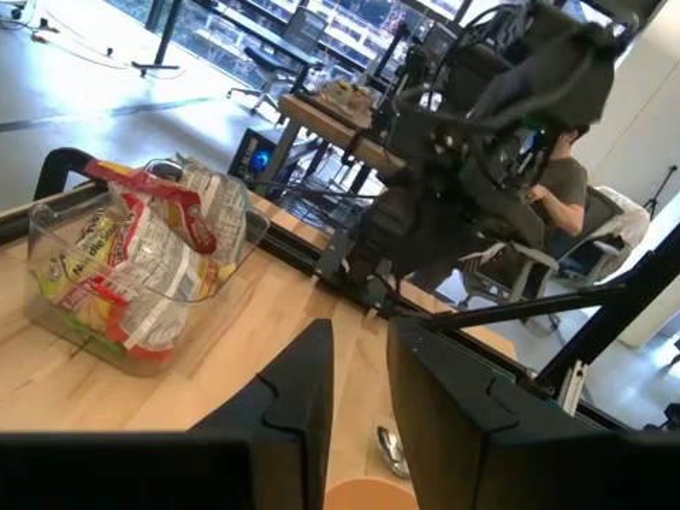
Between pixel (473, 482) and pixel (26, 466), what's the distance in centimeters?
Roughly 5.2 cm

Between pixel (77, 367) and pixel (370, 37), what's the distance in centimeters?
Roughly 453.4 cm

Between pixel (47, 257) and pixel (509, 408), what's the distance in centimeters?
Roughly 42.5 cm

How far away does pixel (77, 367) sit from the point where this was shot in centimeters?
Roughly 39.7 cm

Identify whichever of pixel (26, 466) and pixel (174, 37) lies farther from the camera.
Pixel (174, 37)

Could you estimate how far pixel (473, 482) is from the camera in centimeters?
Roughly 6.1 cm

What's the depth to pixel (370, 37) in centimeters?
Roughly 435.2 cm

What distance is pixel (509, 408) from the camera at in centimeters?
Roughly 6.5 cm

